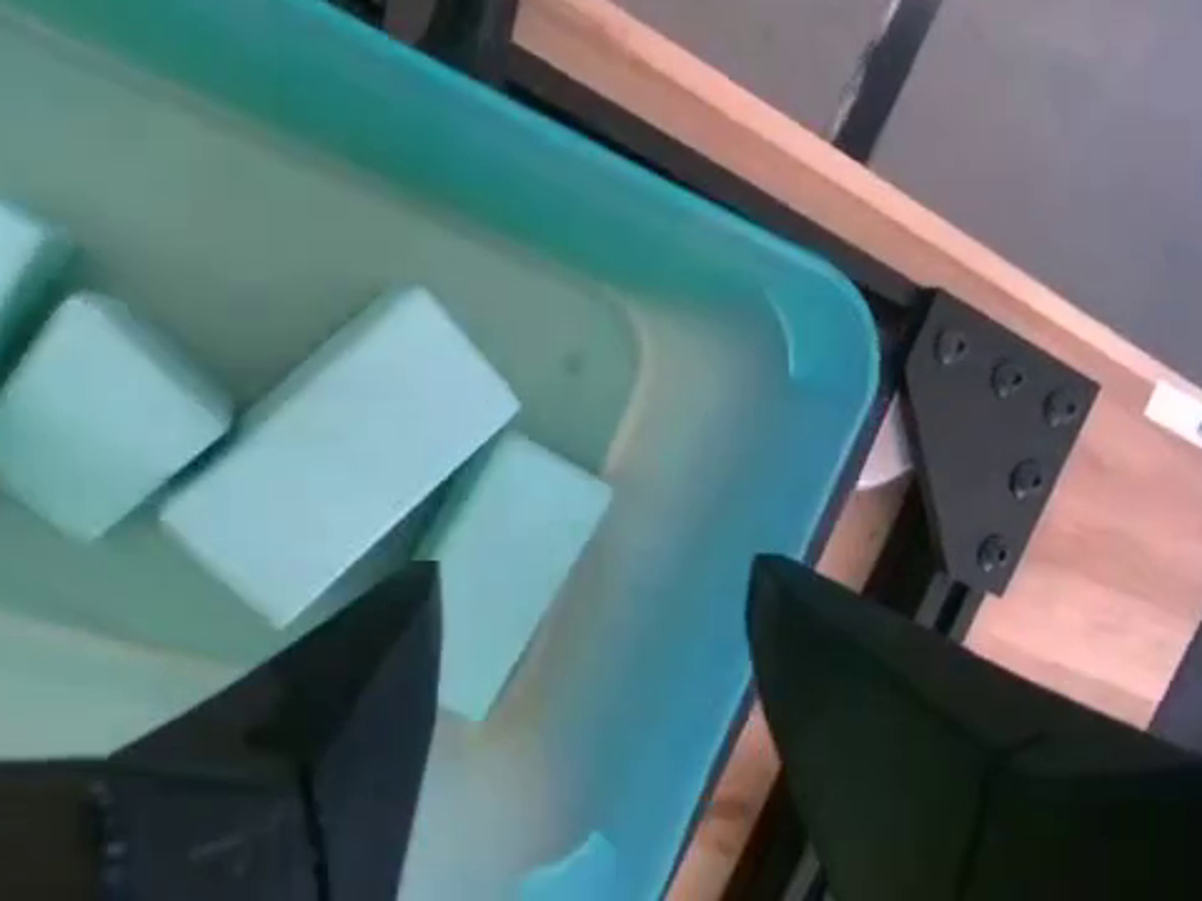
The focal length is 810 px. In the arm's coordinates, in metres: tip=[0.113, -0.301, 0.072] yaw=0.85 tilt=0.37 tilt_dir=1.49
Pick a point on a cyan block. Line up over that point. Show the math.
Cyan block: pixel (522, 511)
Where the gripper would land: (485, 510)
Gap right in the picture ≈ 0.008 m
Gap up in the picture ≈ -0.001 m
Picture right, in the arm's axes = (cos(yaw), sin(yaw)) = (cos(0.85), sin(0.85)) = (0.660, 0.751)
Picture up, in the arm's axes = (-sin(yaw), cos(yaw)) = (-0.751, 0.660)
Move = gap right × picture right + gap up × picture up = 0.008 × (0.660, 0.751) + (-0.001) × (-0.751, 0.660) = (0.006, 0.005) m
New position = tip + move = (0.113, -0.301) + (0.006, 0.005) = (0.119, -0.296) m
Distance to move = √(0.006² + 0.005²) = 0.008 m
Already lined up (within 0.02 m)? 0.008 < 0.02, so yes
